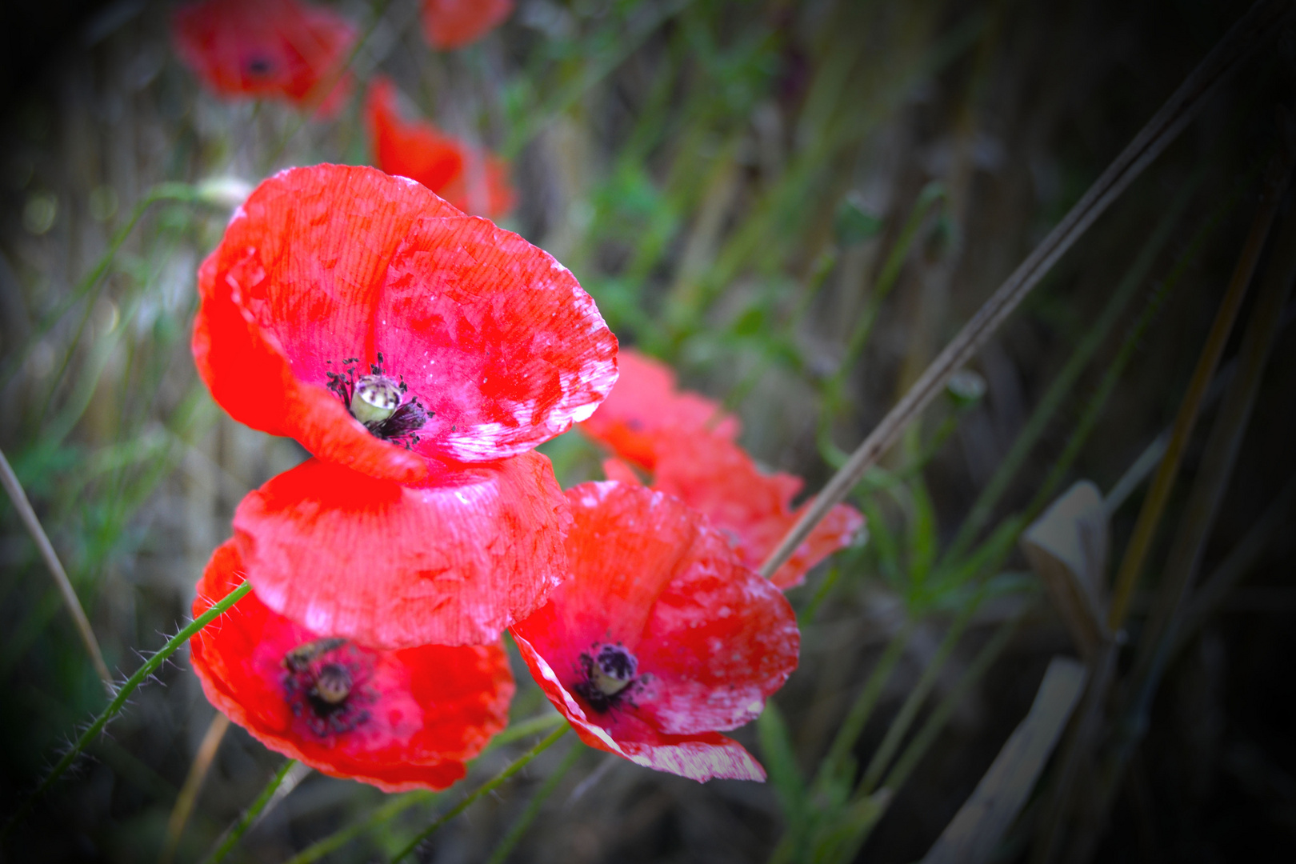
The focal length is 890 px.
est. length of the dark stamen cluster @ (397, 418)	21 millimeters
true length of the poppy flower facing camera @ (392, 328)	69 millimeters
